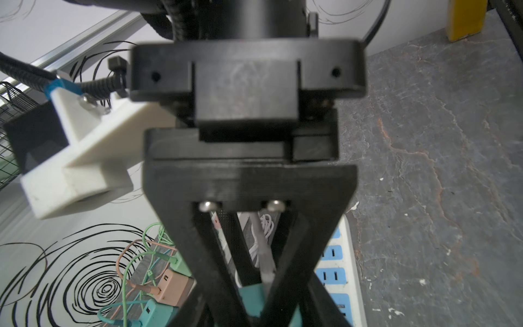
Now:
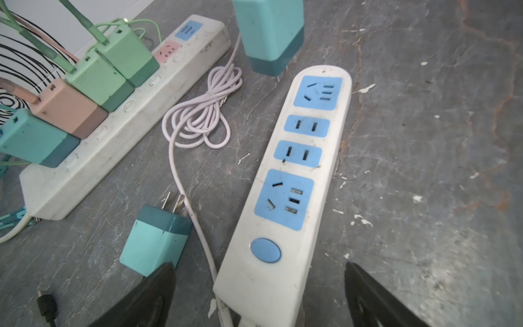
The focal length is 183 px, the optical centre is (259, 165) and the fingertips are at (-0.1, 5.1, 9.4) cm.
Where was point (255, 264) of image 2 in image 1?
out of view
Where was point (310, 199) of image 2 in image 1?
[351, 309]
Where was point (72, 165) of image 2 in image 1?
out of view
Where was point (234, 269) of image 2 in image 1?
out of view
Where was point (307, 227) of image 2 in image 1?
out of view
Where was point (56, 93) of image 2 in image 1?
[169, 281]
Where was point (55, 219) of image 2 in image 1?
out of view
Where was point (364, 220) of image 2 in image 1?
[396, 311]
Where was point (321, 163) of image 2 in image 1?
[347, 279]
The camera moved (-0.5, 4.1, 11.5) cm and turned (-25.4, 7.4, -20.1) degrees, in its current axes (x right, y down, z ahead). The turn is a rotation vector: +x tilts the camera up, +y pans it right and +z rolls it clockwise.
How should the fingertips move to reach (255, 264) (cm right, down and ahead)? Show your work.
Match in image 1: out of view, so can't triangulate
Depth by eye: about 11.3 cm
Right of the camera: about -0.2 cm
Down from the camera: about 5.7 cm
From the fingertips = (right, down, depth) - fingertips = (-0.2, 5.7, 11.3) - (-0.1, 5.1, 9.4) = (-0.1, 0.6, 1.9) cm
Between the fingers? maybe
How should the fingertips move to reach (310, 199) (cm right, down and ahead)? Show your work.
Match in image 1: (351, 309)
Lens distortion: small, but non-square pixels can throw off triangulation
Depth by eye: about 12.0 cm
Right of the camera: about 3.3 cm
Down from the camera: about 2.0 cm
From the fingertips = (right, down, depth) - fingertips = (3.3, 2.0, 12.0) - (-0.1, 5.1, 9.4) = (3.4, -3.1, 2.6) cm
Between the fingers? no
